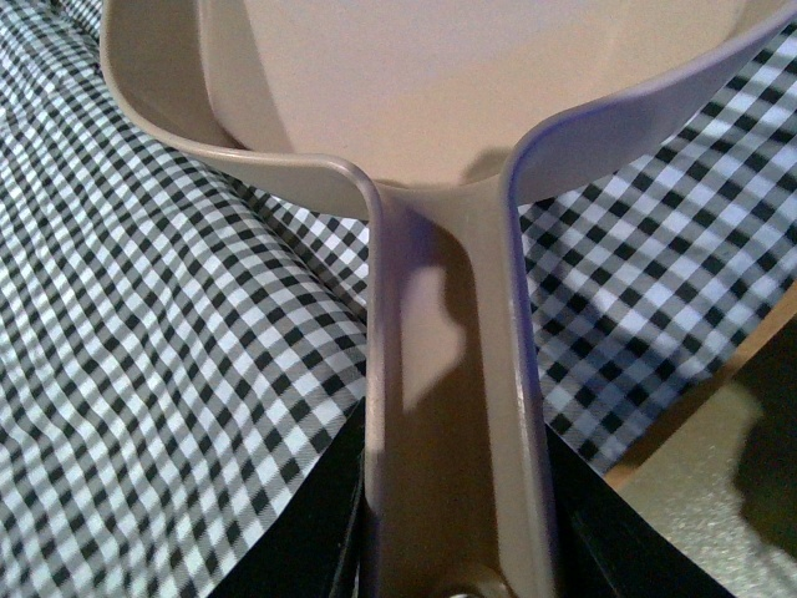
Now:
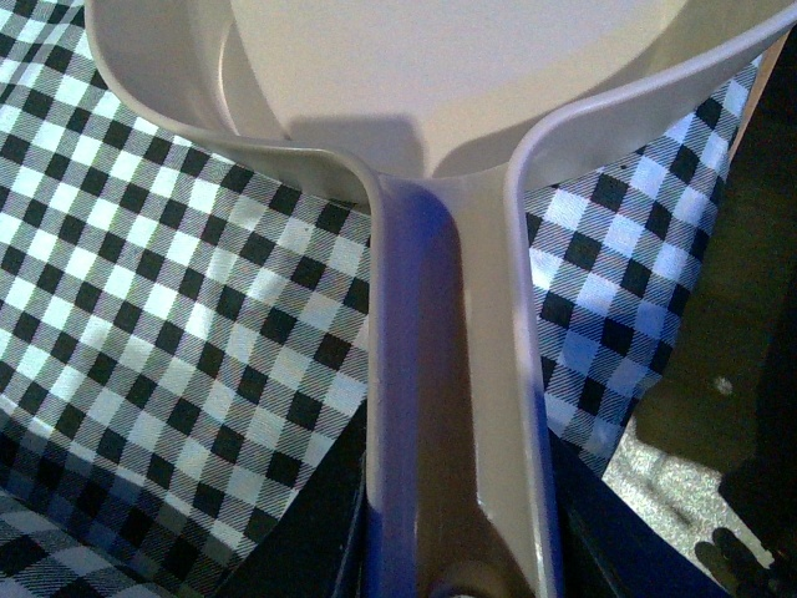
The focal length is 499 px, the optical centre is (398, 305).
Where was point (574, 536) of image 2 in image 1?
on the gripper
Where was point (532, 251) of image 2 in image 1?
[654, 284]
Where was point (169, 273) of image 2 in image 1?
hidden
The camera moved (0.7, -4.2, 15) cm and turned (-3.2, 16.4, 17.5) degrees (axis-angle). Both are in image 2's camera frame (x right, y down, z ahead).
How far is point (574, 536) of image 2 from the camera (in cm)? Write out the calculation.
In image 1: it moves with the camera, so can't triangulate
Depth ≈ 7.2 cm
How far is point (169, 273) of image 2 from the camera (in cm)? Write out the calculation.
In image 1: hidden, so can't triangulate
Depth ≈ 18.6 cm
